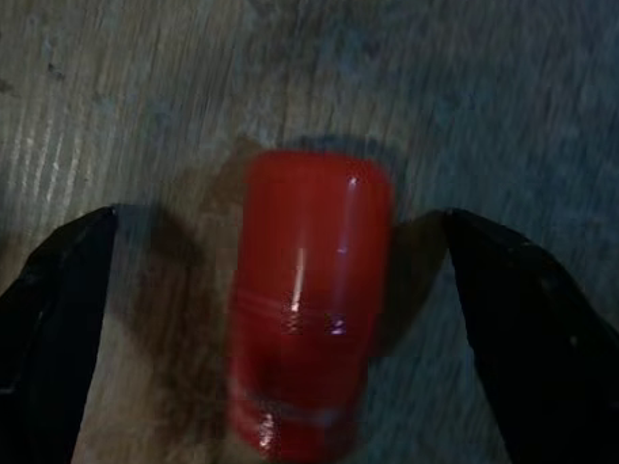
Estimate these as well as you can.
How long would the red can at x=308, y=286 be if I held it up to a ruler? A rough figure will do. Reply in plain English.
0.05 metres end to end.
From this vantage point, how far off is the red can at x=308, y=286? A rough figure will do. Reply in plain English.
It's roughly 0.09 metres from the lens.
Quick one: is the red can at x=308, y=286 under 0.01 metres wide?
no
